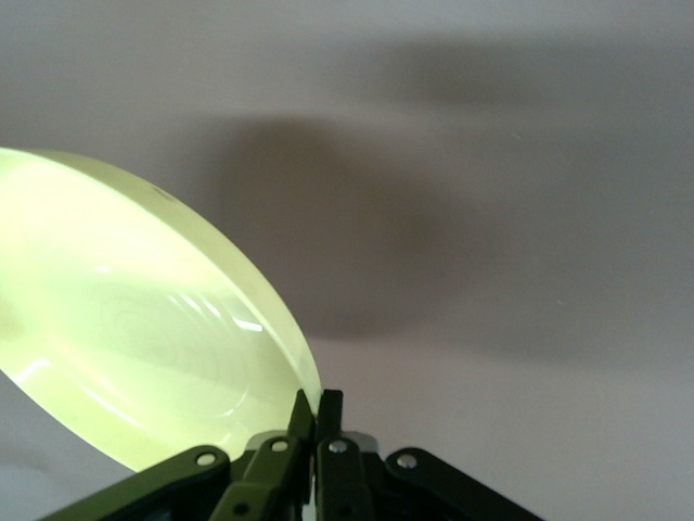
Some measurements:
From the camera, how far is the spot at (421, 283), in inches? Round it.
About 13in from the camera.
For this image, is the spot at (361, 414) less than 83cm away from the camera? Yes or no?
yes
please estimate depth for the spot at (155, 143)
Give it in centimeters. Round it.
The camera is 31cm from the spot at (155, 143).
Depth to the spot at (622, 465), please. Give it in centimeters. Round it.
That's 38cm.
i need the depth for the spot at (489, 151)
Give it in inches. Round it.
The depth is 11in.
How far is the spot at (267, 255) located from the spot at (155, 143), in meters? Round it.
They're about 0.12m apart.
